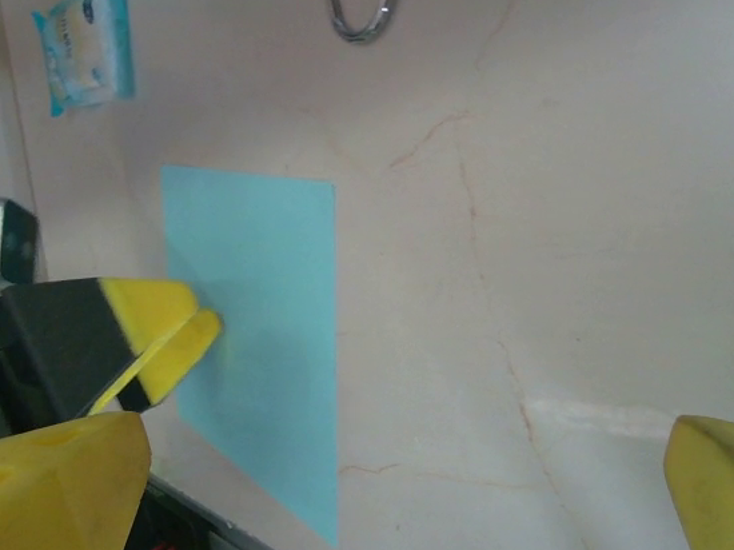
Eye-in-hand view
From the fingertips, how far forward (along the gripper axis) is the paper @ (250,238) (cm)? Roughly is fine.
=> approx. 20 cm
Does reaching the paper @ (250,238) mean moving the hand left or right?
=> left
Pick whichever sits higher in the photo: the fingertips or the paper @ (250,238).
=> the paper @ (250,238)
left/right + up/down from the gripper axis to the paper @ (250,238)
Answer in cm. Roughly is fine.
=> 9 cm to the left and 5 cm down
